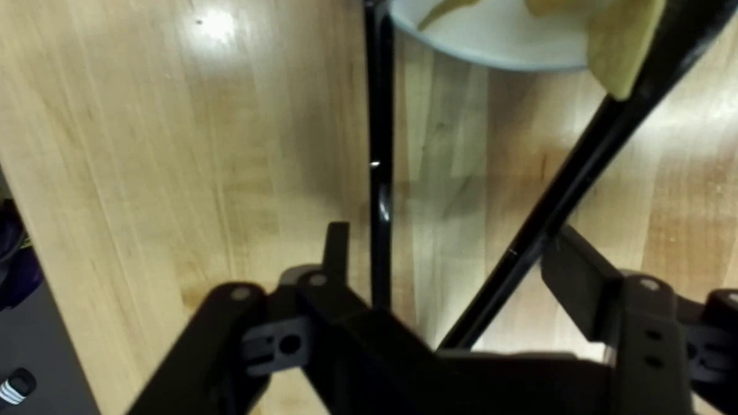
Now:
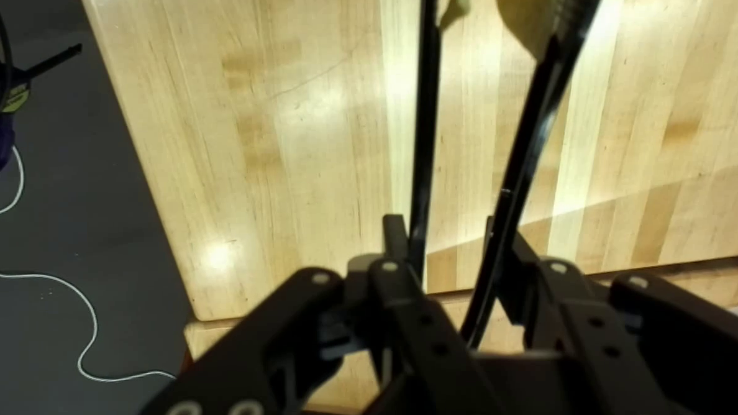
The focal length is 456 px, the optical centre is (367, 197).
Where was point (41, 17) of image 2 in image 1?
hidden
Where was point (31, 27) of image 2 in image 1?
hidden
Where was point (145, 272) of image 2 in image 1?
hidden
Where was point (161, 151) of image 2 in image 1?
[112, 383]
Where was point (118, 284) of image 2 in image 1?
hidden
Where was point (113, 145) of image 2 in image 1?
hidden
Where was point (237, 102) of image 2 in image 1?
hidden
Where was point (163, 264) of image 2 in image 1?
hidden
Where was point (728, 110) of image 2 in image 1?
out of view
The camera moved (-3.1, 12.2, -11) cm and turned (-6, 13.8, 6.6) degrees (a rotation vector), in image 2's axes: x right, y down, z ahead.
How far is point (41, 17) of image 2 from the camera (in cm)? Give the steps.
In image 1: hidden, so can't triangulate
Depth by eye ~ 111.7 cm
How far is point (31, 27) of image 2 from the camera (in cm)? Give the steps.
In image 1: hidden, so can't triangulate
Depth by eye ~ 112.5 cm
